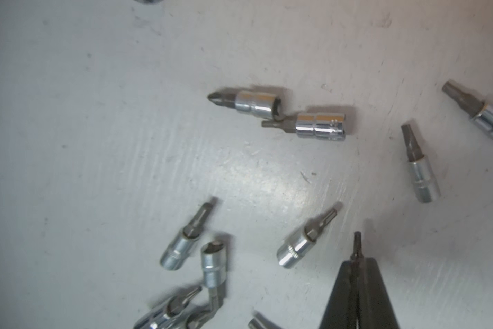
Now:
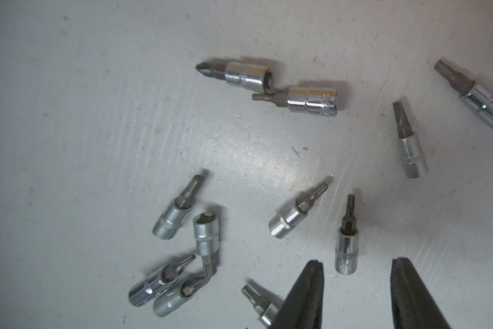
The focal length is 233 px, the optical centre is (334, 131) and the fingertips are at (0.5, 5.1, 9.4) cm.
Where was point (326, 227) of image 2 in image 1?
[335, 255]
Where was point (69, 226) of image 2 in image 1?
[79, 257]
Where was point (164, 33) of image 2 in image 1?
[179, 65]
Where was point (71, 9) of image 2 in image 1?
[94, 48]
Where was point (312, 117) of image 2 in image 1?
[320, 142]
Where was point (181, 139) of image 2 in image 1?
[192, 167]
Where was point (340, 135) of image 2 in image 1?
[348, 159]
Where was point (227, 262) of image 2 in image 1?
[234, 294]
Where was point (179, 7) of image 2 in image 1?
[194, 41]
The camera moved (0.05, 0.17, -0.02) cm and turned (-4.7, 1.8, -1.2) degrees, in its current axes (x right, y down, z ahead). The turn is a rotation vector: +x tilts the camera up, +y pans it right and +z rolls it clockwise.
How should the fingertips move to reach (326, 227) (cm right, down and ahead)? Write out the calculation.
Match in image 1: (335, 255)
Lens distortion: small
With the camera's turn undone = (335, 255) rotated by (4.7, -1.8, 1.2) degrees = (325, 231)
Shift in y = 231 - 227 = 4 px, too small to triangulate
Estimated depth ≈ 12.1 cm
Right of the camera ≈ -0.4 cm
Down from the camera ≈ 4.6 cm
Offset = (right, down, depth) - fingertips = (-0.4, 4.6, 12.1) - (0.5, 5.1, 9.4) = (-0.9, -0.5, 2.7) cm
Is that point where the fingertips would close? no
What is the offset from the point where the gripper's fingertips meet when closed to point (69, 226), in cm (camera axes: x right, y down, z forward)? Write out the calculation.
Match in image 1: (79, 257)
Lens distortion: small
With the camera's turn undone = (79, 257) rotated by (4.7, -1.8, 1.2) degrees = (71, 232)
Shift in y = 232 - 226 = 6 px, too small to triangulate
Estimated depth ≈ 12.1 cm
Right of the camera ≈ -13.9 cm
Down from the camera ≈ 4.6 cm
Offset = (right, down, depth) - fingertips = (-13.9, 4.6, 12.1) - (0.5, 5.1, 9.4) = (-14.4, -0.5, 2.7) cm
Is that point where the fingertips would close? no
